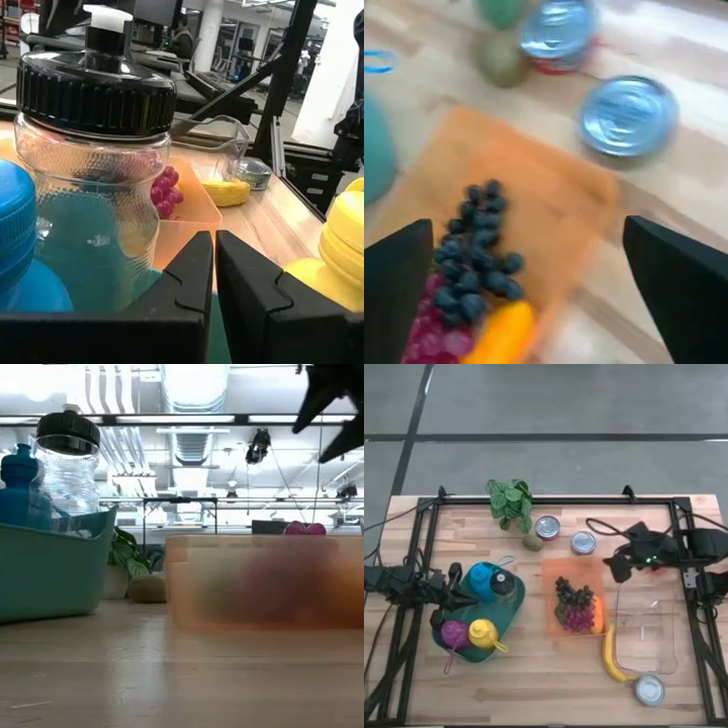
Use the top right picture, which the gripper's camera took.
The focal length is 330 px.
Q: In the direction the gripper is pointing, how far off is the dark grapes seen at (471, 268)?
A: I'd say 0.157 meters.
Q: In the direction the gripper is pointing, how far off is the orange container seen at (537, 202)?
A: I'd say 0.213 meters.
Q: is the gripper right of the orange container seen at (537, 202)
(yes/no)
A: No.
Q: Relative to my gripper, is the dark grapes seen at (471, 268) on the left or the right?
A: Going by the photo, left.
